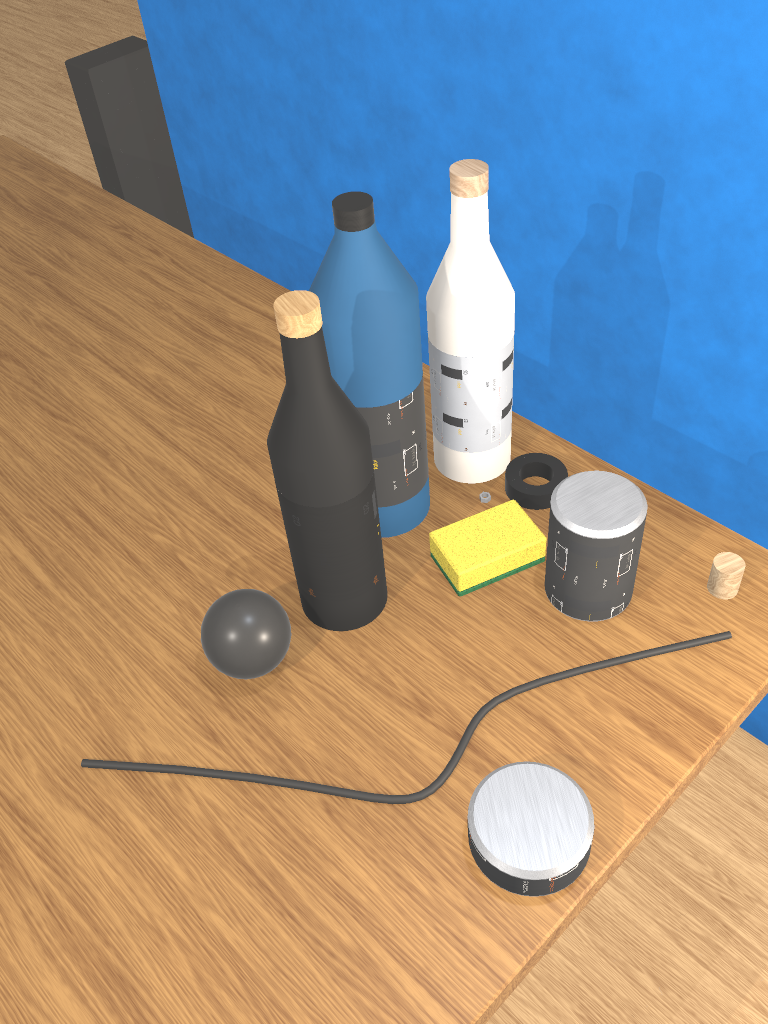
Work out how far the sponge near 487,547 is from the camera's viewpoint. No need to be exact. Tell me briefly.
About 0.82 meters from the camera.
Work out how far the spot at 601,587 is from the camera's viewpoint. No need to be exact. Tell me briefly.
About 0.76 meters from the camera.
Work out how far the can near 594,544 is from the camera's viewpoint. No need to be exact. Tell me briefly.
About 0.72 meters from the camera.
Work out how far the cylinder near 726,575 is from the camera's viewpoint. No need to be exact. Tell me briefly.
About 0.78 meters from the camera.
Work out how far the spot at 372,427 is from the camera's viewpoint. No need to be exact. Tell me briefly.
About 0.78 meters from the camera.
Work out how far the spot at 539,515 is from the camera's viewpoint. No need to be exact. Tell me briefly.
About 0.88 meters from the camera.
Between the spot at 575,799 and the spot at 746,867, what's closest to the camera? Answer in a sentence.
The spot at 575,799 is nearer.
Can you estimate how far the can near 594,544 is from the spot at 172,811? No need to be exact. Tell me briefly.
0.37 meters or so.
